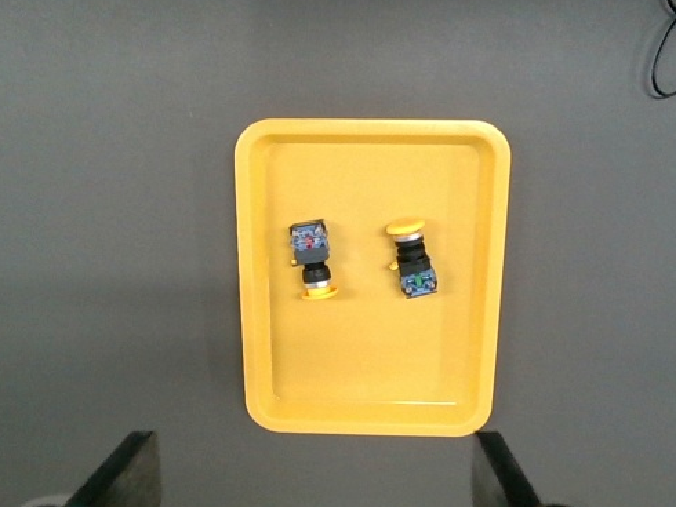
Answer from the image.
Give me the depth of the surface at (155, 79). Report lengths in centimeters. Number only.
53.5
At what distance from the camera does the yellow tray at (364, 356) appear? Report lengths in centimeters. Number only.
58.6
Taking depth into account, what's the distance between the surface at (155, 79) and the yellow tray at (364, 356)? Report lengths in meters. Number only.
0.361
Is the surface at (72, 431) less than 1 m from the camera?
yes
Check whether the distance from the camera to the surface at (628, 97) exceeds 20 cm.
yes
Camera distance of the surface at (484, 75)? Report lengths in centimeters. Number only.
51.7
